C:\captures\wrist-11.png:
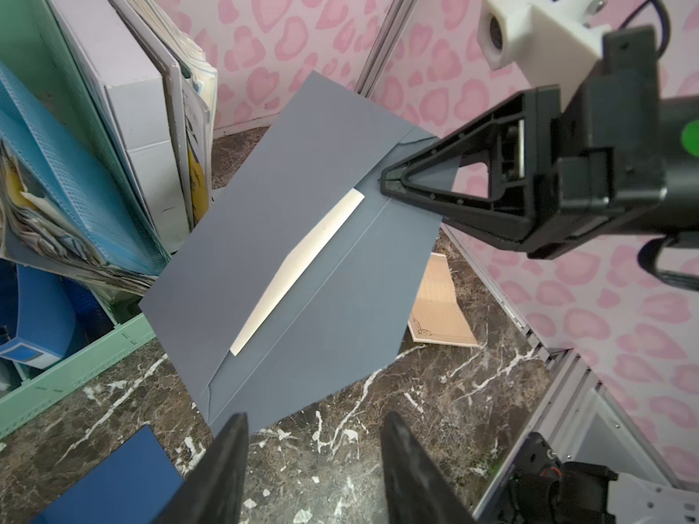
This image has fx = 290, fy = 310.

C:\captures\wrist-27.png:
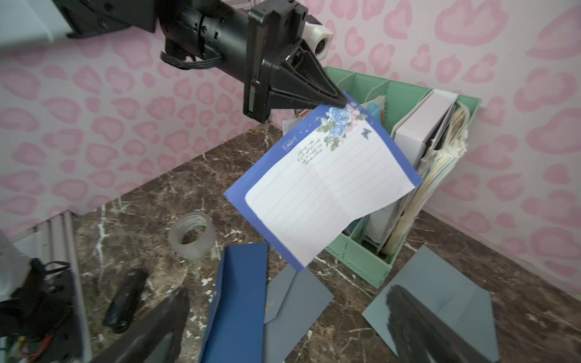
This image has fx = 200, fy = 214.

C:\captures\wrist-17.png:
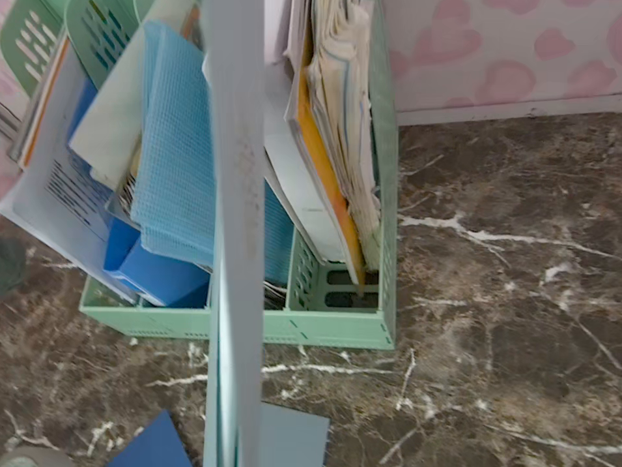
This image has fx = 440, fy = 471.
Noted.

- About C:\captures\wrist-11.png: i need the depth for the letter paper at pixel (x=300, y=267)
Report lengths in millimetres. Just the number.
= 180
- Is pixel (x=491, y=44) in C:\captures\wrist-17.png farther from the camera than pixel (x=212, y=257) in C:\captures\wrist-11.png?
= Yes.
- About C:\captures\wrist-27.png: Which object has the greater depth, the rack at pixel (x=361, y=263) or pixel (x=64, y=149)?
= pixel (x=64, y=149)
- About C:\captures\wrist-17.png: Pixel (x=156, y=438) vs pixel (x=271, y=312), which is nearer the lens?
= pixel (x=271, y=312)
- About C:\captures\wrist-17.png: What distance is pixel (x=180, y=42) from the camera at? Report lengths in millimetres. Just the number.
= 313
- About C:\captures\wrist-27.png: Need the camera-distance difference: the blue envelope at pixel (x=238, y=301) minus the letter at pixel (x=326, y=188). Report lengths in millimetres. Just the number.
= 179
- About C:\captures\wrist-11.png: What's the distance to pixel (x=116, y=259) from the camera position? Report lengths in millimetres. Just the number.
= 200
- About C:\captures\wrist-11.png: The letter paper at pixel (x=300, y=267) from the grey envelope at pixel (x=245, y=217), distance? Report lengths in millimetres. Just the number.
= 56
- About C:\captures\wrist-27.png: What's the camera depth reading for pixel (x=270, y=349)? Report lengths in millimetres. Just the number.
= 356
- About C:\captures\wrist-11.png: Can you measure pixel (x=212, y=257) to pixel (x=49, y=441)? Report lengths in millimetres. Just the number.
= 311
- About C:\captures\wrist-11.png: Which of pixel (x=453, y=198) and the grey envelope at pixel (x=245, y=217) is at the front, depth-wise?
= pixel (x=453, y=198)
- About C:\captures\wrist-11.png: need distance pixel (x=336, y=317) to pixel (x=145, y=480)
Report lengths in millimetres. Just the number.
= 328
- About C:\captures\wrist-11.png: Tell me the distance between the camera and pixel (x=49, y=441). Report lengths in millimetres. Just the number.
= 284
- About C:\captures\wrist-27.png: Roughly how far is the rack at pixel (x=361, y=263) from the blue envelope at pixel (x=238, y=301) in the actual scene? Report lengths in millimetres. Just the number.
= 255
